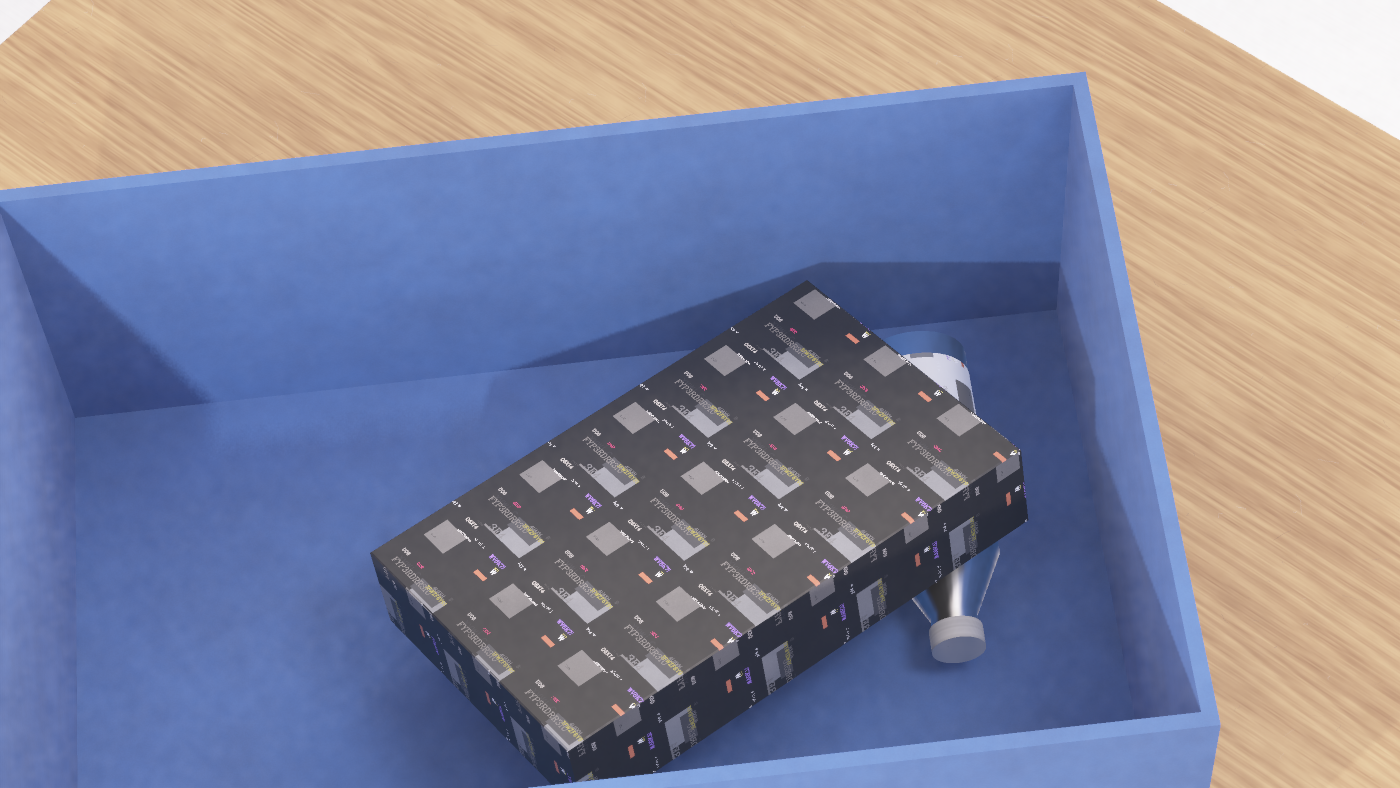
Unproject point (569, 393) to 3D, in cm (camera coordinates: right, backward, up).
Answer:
(-7.7, -205.4, 0.0)

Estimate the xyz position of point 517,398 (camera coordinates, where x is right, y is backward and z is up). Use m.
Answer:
(-0.107, -2.054, -0.003)

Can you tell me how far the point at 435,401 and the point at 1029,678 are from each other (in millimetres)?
390

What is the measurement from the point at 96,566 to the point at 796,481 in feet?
1.383

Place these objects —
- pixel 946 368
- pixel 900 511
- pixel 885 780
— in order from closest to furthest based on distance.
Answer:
pixel 885 780 → pixel 900 511 → pixel 946 368

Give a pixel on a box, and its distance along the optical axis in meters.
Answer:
(700,540), 1.856 meters

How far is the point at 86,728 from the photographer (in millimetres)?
1948

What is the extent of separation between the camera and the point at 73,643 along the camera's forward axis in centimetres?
196.7

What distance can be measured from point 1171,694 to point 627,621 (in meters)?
0.284

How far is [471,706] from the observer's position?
1.945m

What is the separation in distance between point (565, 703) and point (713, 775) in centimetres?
14.0

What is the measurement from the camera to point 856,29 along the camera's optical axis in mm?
2196

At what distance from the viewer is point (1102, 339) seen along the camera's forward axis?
6.183 ft

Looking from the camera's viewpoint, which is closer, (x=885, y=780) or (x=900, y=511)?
(x=885, y=780)

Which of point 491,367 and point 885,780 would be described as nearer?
point 885,780

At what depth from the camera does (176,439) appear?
2.049 meters

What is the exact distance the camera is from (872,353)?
193.8 cm

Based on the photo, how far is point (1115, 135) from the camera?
214.2 centimetres
